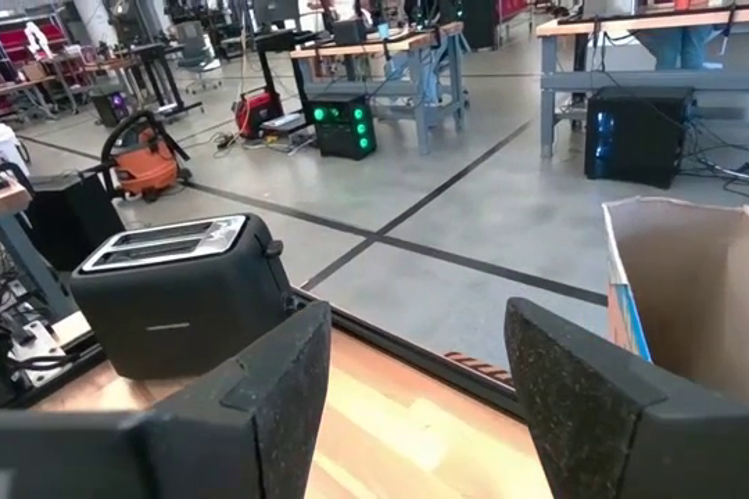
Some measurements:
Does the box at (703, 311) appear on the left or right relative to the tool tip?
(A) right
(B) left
A
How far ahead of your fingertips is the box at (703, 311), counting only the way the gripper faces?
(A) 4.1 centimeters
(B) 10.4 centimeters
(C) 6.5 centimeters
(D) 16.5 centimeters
B
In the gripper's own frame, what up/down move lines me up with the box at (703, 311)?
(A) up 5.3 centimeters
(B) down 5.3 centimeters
B
